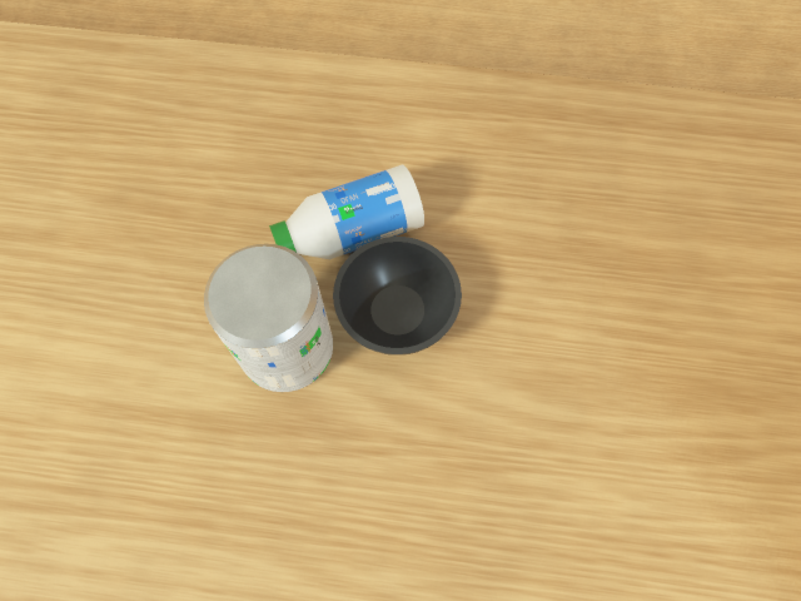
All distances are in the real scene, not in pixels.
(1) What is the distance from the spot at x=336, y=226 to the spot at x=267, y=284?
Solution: 11 cm.
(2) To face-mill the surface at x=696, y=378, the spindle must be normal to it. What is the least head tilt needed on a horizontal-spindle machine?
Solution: 90 degrees.
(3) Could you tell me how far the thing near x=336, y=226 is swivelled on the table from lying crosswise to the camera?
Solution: 22 degrees.
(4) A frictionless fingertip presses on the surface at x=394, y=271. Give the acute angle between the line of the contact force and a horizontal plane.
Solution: 43 degrees.
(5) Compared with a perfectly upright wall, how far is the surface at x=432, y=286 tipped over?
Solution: 41 degrees.
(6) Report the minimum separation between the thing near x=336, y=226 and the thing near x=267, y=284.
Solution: 3 cm.
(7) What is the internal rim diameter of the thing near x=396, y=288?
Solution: 9 cm.
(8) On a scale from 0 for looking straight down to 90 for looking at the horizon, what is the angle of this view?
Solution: 23 degrees.
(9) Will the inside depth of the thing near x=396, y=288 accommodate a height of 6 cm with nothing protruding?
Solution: No.
